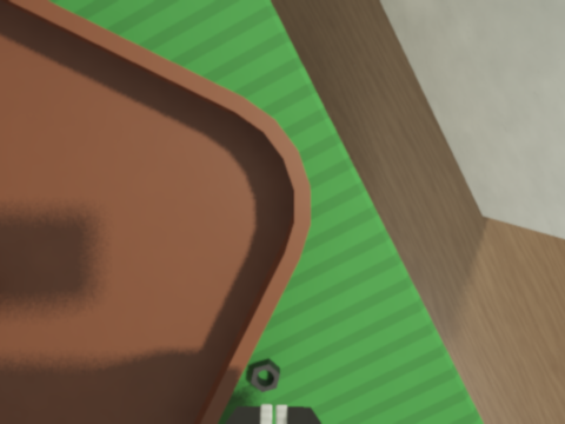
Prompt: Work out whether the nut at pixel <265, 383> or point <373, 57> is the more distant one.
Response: Looks like point <373, 57>.

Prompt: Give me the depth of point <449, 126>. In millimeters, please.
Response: The depth is 990 mm.

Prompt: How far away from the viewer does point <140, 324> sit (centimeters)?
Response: I'd say 15.4 cm.

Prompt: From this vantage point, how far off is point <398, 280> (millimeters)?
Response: I'd estimate 154 mm.

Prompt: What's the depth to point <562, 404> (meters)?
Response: The camera is 1.124 m from point <562, 404>.

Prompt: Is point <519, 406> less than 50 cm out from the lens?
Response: No

